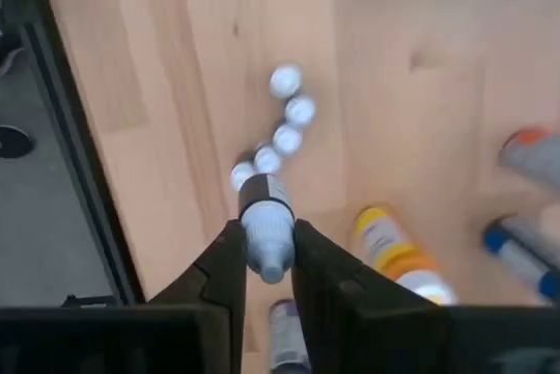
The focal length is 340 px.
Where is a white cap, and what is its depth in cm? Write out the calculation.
Pixel: (285, 77)
Opposite edges: (285, 64), (285, 98)
Span in the image = 98 − 64 = 34 px
True span ≈ 1.9 cm
Depth = focal length × true span ÷ span in the image = 340 × 1.9 ÷ 34 = 19.0 cm
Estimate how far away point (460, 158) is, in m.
0.24
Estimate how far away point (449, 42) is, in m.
0.22
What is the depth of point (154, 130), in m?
0.25
